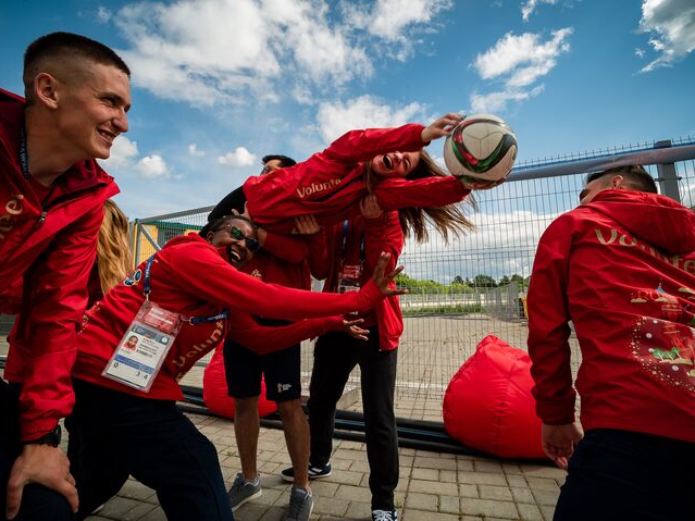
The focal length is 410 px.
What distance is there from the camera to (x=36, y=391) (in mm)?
1455

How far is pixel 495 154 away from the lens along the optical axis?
7.27 feet

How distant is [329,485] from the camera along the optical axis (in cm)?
311

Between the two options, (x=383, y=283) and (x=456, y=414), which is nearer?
(x=383, y=283)

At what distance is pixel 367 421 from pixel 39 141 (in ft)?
7.40

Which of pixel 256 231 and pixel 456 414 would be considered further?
pixel 456 414

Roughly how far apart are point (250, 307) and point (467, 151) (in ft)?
4.68

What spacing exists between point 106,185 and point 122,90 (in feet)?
1.37

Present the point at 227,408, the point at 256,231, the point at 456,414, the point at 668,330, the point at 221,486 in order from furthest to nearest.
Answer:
the point at 227,408 > the point at 456,414 > the point at 256,231 > the point at 221,486 > the point at 668,330

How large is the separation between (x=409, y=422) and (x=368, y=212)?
8.21 ft

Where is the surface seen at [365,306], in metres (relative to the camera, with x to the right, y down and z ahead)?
(0.09, 0.23, 2.01)

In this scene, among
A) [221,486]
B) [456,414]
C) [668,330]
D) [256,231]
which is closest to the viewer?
[668,330]

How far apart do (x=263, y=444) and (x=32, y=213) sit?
3.24 m

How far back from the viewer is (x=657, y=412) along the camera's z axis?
133 centimetres

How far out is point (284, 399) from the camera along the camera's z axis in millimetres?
2787

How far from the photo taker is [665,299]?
4.99 feet

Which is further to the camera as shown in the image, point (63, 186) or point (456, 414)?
point (456, 414)

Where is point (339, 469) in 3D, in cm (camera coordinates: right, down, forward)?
(-7, 175, 340)

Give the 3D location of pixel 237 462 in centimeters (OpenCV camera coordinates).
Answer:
(-98, 180, 358)

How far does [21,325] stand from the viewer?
6.00 ft

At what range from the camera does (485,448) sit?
3485 mm

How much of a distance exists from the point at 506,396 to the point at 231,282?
258 cm

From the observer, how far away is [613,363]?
4.86 ft
